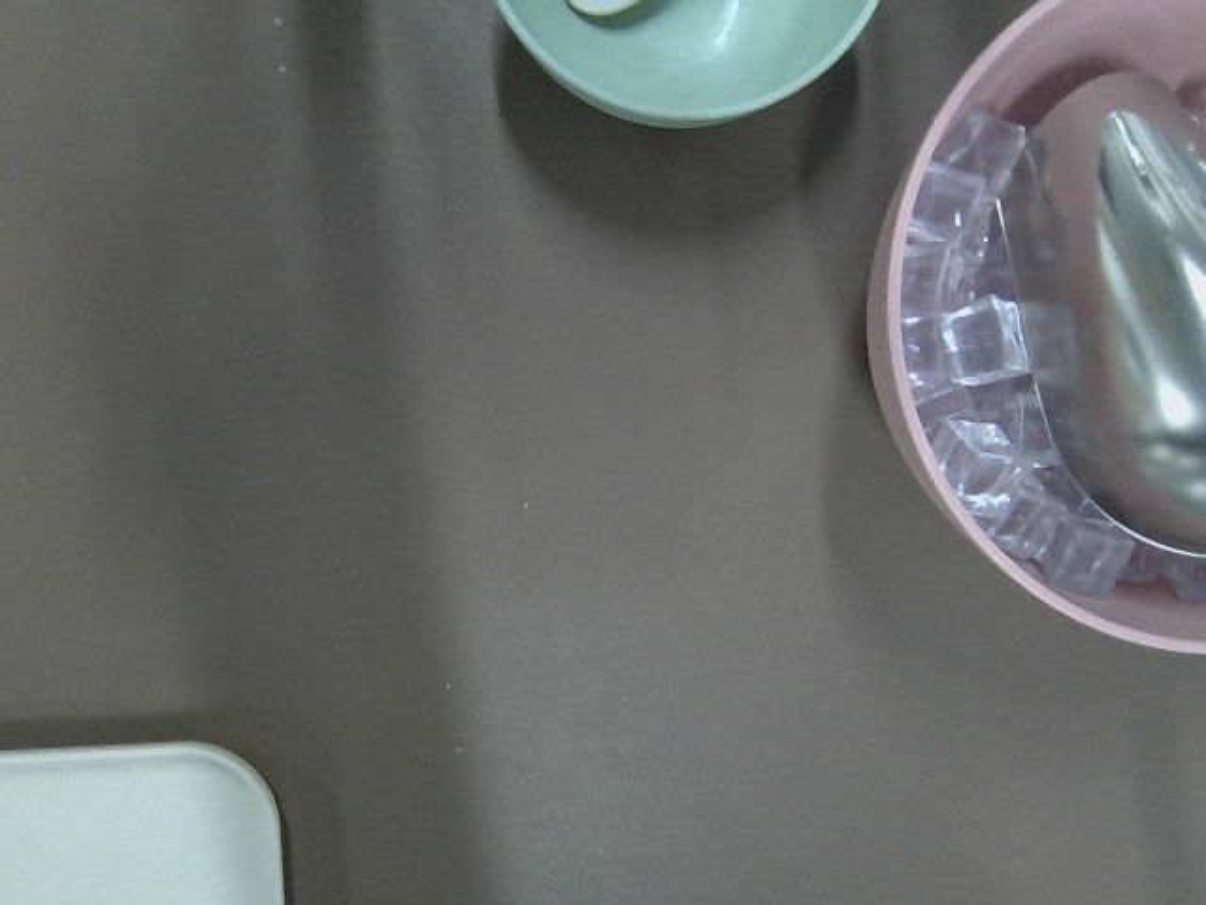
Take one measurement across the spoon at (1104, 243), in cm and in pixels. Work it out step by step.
Actual size ≈ 13.6 cm
Edges: (1104, 76), (1104, 511)
Size in the image = 511 − 76 = 435 px
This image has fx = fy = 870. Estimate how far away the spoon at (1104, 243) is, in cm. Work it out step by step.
Depth = focal length × actual size / size in the image = 870 × 13.6 / 435 = 27.2 cm
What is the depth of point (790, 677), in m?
0.34
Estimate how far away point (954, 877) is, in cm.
34.4
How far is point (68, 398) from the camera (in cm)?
32.1
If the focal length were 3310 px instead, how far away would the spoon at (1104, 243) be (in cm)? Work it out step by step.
Depth = focal length × actual size / size in the image = 3310 × 13.6 / 435 = 103.5 cm
